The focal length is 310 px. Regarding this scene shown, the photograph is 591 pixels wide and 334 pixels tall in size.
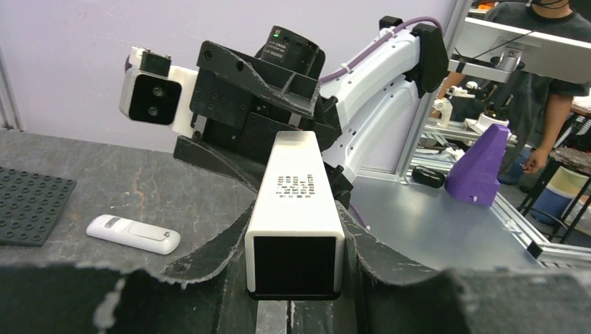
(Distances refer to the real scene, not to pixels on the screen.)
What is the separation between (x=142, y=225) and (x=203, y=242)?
10.0cm

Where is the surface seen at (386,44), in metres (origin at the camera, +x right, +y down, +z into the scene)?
(0.132, -0.177, 0.443)

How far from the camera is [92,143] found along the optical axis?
747 millimetres

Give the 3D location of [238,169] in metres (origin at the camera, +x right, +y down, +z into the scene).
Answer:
(-0.041, 0.002, 0.227)

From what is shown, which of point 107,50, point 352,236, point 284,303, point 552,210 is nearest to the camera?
point 352,236

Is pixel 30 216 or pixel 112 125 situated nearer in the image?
pixel 30 216

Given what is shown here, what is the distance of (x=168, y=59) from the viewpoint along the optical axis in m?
0.266

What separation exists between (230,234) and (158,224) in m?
0.497

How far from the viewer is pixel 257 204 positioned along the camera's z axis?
0.106 meters

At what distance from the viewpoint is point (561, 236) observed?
2.123 m

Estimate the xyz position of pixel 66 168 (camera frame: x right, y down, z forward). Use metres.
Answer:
(-0.474, 0.003, 0.640)

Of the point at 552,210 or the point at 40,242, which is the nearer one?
the point at 40,242

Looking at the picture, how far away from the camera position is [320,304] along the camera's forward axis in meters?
0.448

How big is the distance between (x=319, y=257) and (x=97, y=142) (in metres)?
0.830

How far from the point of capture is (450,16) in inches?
27.34

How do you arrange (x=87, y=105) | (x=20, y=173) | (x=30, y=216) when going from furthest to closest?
1. (x=87, y=105)
2. (x=20, y=173)
3. (x=30, y=216)

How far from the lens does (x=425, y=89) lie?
19.91 inches

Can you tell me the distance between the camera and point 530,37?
0.755 meters

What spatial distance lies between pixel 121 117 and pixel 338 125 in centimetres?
63.9

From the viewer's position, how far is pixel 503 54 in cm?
82.4

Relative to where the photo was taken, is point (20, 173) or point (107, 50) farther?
point (107, 50)

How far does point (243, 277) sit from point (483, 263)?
2.109ft

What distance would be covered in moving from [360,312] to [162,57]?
0.858ft
